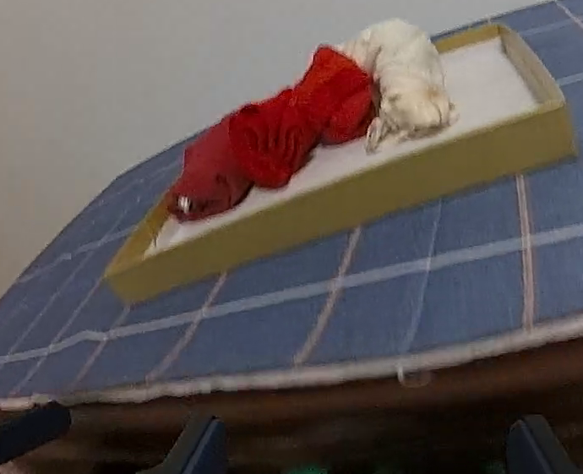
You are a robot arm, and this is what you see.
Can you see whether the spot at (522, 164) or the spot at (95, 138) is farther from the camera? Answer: spot at (95, 138)
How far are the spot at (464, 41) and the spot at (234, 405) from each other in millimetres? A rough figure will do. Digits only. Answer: 404
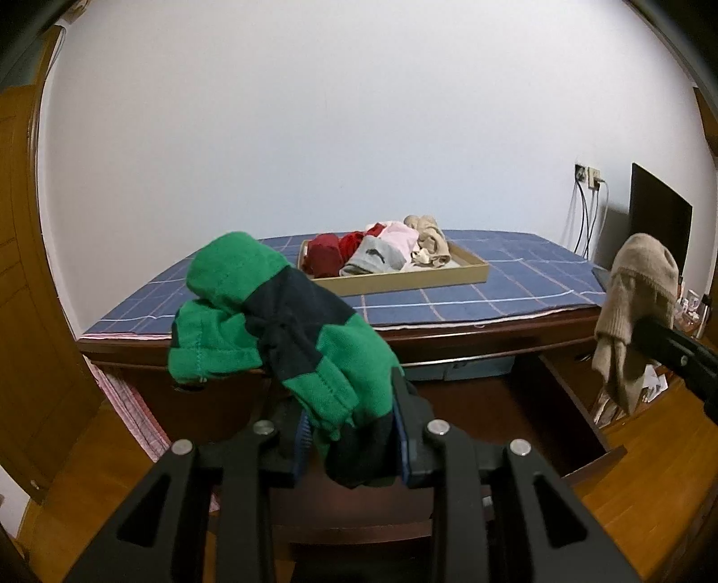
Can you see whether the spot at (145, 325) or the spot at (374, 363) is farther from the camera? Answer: spot at (145, 325)
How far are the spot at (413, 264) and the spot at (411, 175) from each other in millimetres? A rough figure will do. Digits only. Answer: 487
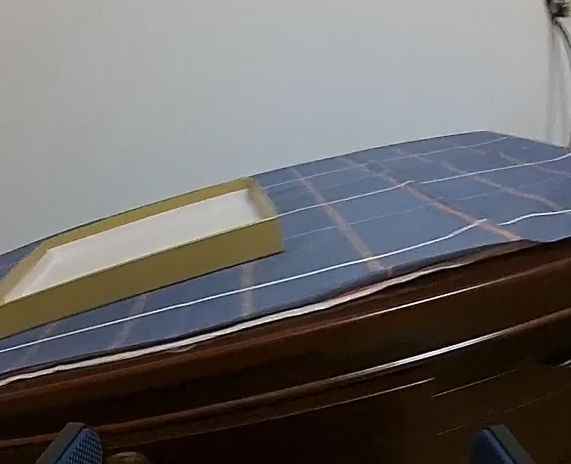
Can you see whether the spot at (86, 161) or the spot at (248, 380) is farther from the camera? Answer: spot at (86, 161)
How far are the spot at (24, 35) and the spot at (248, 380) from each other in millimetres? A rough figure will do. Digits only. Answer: 794
